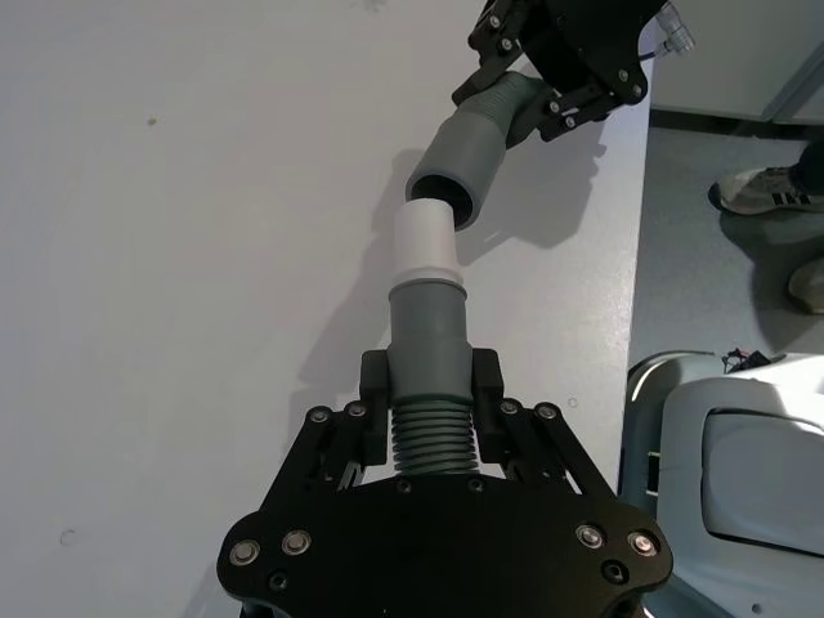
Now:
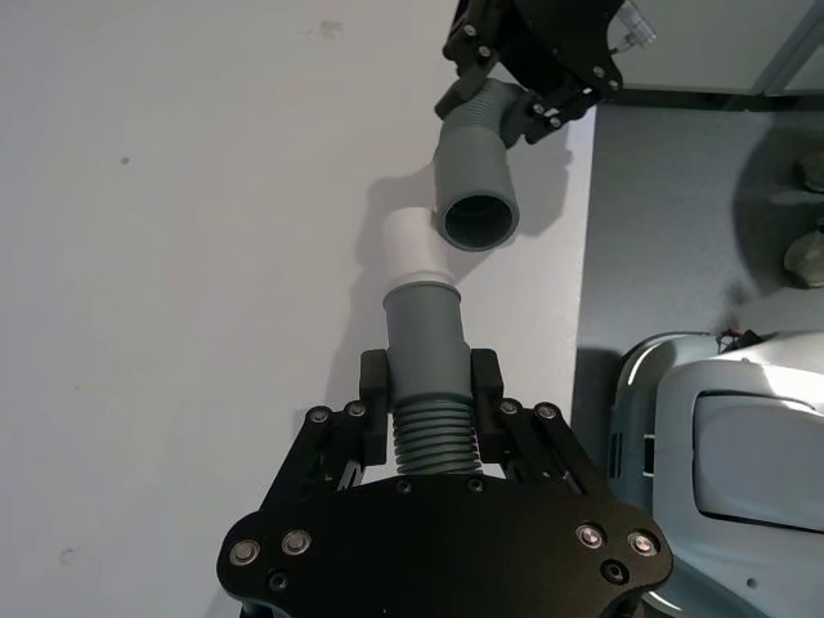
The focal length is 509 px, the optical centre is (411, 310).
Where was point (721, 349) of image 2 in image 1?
[728, 369]
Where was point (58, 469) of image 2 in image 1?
[65, 440]
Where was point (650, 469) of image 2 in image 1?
[654, 487]
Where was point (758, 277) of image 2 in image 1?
[762, 301]
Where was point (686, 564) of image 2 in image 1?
[691, 588]
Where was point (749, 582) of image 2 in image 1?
[754, 608]
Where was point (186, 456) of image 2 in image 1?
[205, 433]
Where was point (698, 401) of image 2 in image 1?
[708, 418]
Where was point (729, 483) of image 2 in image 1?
[738, 503]
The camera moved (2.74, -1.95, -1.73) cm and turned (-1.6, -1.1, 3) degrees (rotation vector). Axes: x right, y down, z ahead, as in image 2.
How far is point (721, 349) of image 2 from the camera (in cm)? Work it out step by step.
In image 1: (728, 369)
Lens distortion: small
Without the rotation = (728, 369) rotated by (1.6, 1.1, -3) degrees = (743, 338)
Shift in x = 743 - 721 = 22 px
Pixels from centre = 743 - 411 = 332 px
Depth = (focal length * move right - pixels from centre * move ahead) / shift = (509 * 2.74 - 332 * (-1.73)) / 22 = (1394.66 - (-574.36)) / 22 = 1969.02 / 22 = 89.5 cm
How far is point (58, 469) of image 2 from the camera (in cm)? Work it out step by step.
In image 1: (65, 440)
Lens distortion: small
Without the rotation = (65, 440) rotated by (1.6, 1.1, -3) degrees = (88, 441)
Shift in x = 88 - 58 = 30 px
Pixels from centre = 88 - 411 = -323 px
Depth = (focal length * move right - pixels from centre * move ahead) / shift = (509 * 2.74 - (-323) * (-1.73)) / 30 = (1394.66 - 558.79) / 30 = 835.87 / 30 = 27.9 cm
